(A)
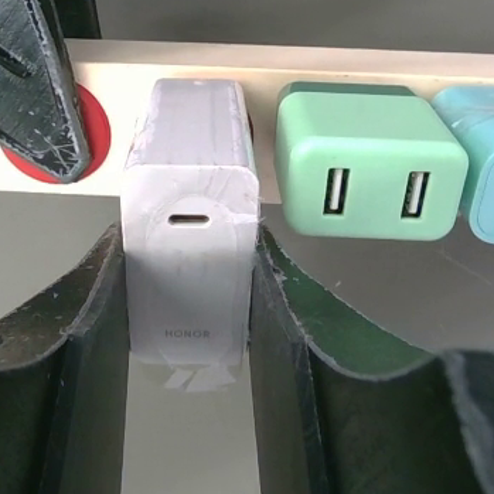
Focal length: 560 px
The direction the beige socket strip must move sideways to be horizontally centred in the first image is right.
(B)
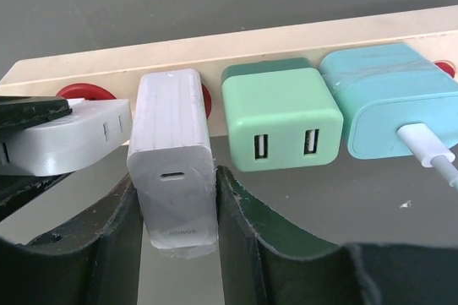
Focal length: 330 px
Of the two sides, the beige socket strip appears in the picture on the right.
